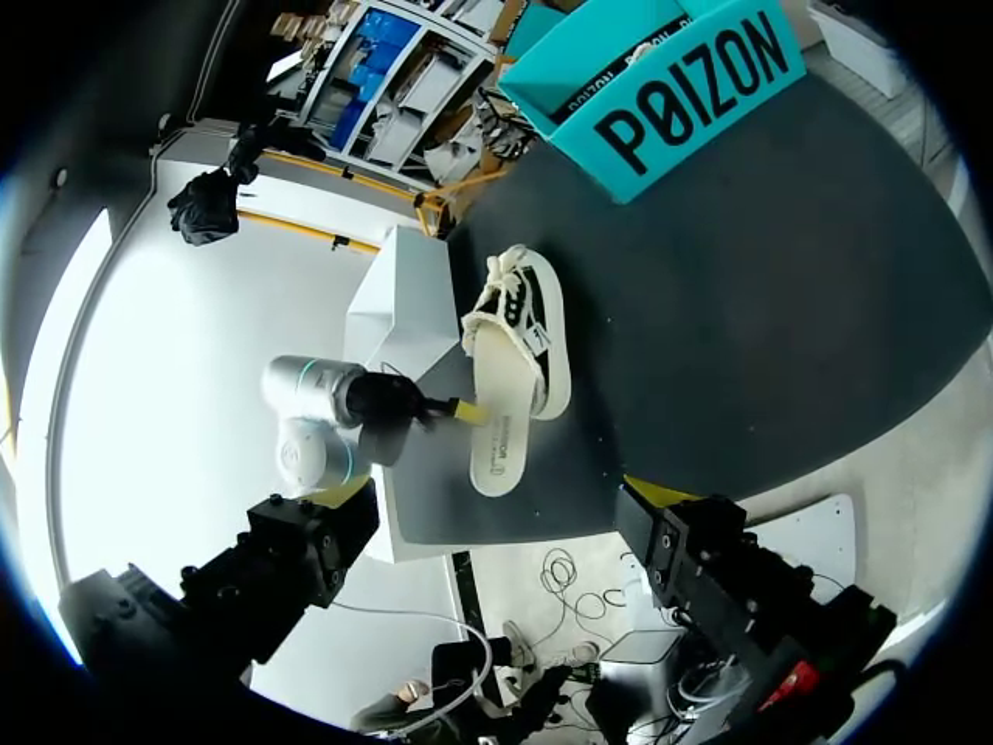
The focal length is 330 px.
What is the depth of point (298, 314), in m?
1.620
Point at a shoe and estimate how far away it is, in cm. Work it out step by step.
Pixel: (526, 318)
Endpoints: (474, 370), (570, 370)
Span in pixels = 570 - 474 = 96 px
Actual span ~ 12.2 cm
Depth = focal length * actual span / span in pixels = 330 * 12.2 / 96 = 41.9 cm
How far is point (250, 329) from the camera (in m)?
1.393
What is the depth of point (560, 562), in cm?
121.5
